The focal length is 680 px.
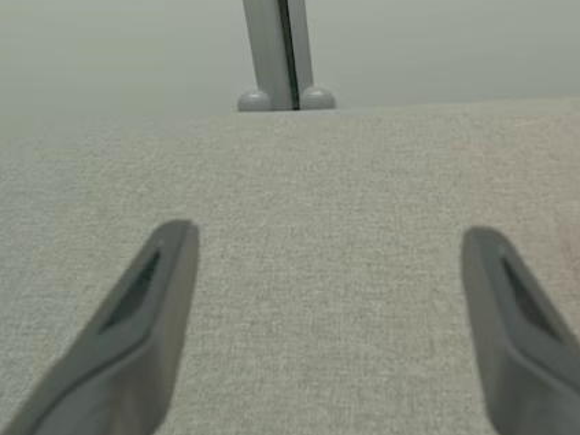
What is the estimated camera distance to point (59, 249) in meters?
0.337

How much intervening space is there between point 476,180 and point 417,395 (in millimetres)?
146

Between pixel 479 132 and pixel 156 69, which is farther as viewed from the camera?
pixel 156 69

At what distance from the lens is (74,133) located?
18.25 inches

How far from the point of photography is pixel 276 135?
42.6 centimetres

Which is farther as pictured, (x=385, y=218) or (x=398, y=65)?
(x=398, y=65)

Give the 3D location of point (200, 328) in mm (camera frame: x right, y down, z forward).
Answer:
(-36, 45, 279)

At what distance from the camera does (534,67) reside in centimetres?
68.4

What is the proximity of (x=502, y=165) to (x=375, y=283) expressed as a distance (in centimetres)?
11.9

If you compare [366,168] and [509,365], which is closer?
[509,365]

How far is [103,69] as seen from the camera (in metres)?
0.760

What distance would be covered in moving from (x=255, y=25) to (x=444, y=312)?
1.674 feet

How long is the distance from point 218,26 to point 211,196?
0.398 m

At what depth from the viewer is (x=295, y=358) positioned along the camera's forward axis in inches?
10.21

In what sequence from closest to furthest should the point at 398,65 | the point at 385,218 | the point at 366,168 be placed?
the point at 385,218 → the point at 366,168 → the point at 398,65

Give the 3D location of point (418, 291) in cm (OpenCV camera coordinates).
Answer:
(5.5, 3.1, 28.1)

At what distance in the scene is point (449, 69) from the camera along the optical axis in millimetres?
700

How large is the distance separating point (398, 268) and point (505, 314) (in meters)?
0.208

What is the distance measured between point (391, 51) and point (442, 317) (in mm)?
485

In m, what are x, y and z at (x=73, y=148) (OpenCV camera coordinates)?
(-0.139, -0.045, 0.441)

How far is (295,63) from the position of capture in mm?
731

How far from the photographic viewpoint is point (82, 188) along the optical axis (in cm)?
38.8

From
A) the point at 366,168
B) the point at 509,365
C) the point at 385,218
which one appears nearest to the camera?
the point at 509,365
